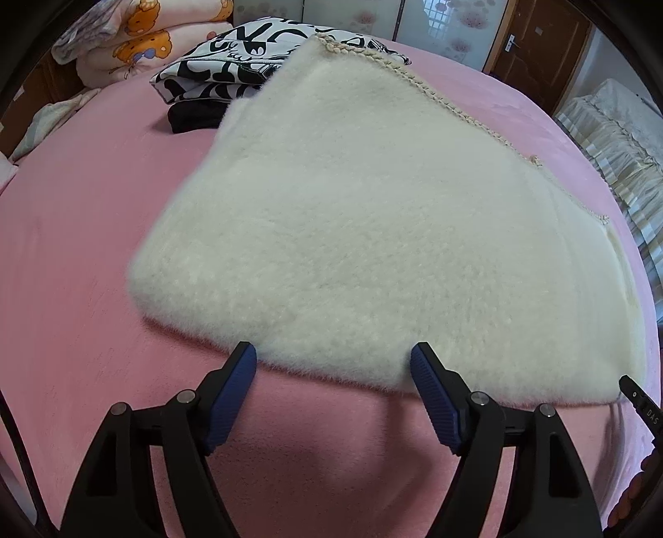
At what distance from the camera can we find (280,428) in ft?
0.353

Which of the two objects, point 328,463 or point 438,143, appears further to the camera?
point 438,143

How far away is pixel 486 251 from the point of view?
14.7cm

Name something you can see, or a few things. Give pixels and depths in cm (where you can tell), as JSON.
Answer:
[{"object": "pink bed", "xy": [82, 289]}, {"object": "fluffy cream garment", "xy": [373, 232], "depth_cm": 14.3}, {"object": "folded black-and-white patterned garment", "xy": [231, 61]}]

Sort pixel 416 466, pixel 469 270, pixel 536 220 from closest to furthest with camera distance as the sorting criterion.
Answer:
pixel 416 466
pixel 469 270
pixel 536 220

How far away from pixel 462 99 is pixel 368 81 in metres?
0.387

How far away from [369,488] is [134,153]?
0.380m

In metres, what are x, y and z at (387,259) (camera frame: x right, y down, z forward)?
(0.031, -0.012, 0.137)

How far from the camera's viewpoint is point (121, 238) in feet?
0.496

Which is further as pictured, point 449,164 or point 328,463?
point 449,164

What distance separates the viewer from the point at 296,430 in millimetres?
108

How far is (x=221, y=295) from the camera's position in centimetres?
11.5

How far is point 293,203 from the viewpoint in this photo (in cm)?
14.7

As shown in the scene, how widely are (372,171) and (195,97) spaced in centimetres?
24.5

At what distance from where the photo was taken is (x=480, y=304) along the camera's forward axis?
0.131 metres

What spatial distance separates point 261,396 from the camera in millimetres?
114

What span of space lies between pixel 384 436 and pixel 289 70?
28.8cm

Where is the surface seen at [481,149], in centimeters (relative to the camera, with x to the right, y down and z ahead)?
(15.4, -13.6, 20.3)
